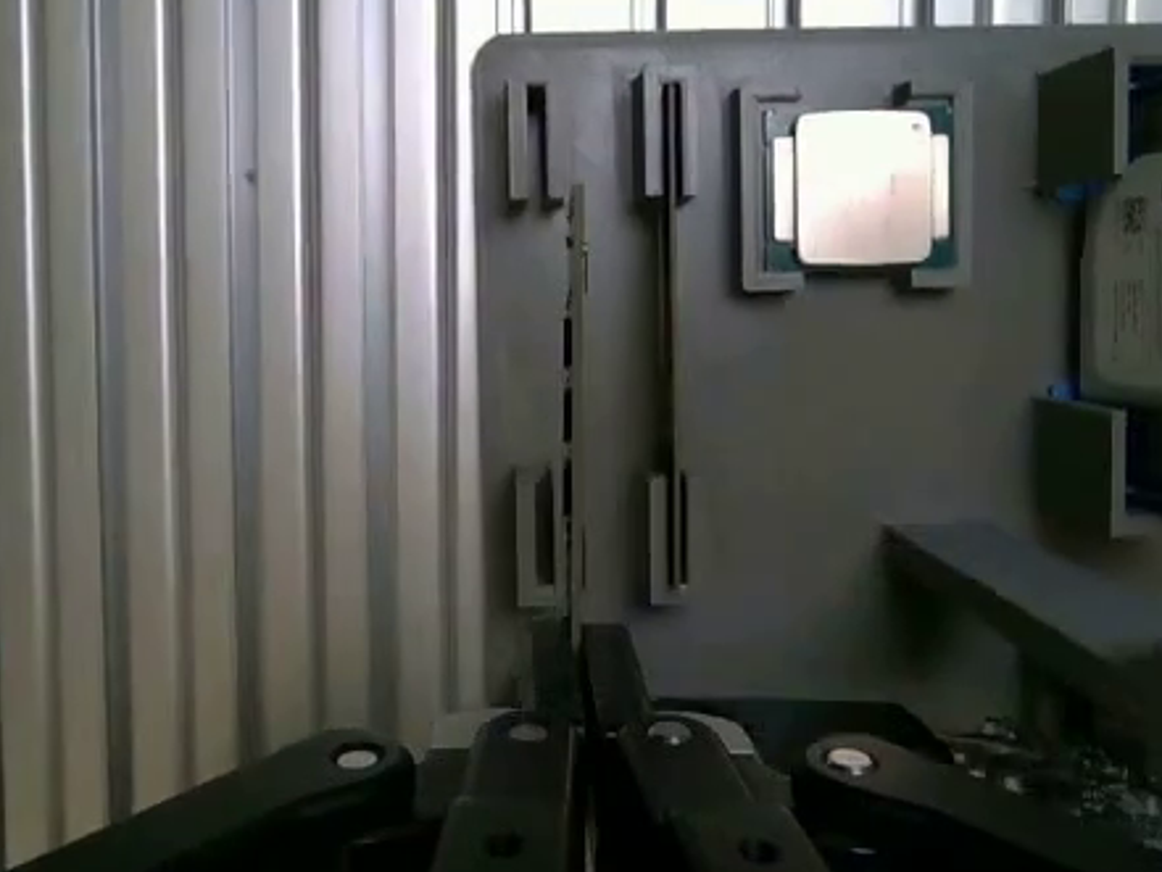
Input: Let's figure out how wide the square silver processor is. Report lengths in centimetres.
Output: 4.9 centimetres
